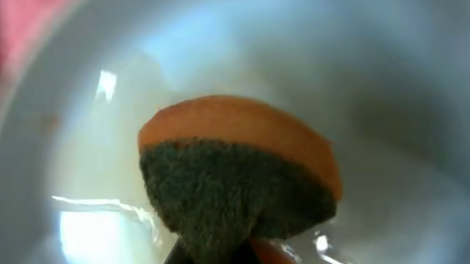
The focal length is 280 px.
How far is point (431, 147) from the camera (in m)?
0.099
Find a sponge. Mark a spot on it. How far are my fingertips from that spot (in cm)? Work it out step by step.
Where the fingertips would meet: at (212, 232), depth ≈ 9.5 cm
Sponge: at (237, 165), depth ≈ 8.5 cm
Forward = object depth - fingertip depth = 8.5 - 9.5 = -1.0 cm
Right of the fingertips ≈ 0.8 cm
Down from the fingertips ≈ -2.4 cm
Distance = √(forward² + right² + down²) = √((-1.0)² + 0.8² + (-2.4)²) = 2.7 cm
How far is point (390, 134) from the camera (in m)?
0.099
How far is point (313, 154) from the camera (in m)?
0.097
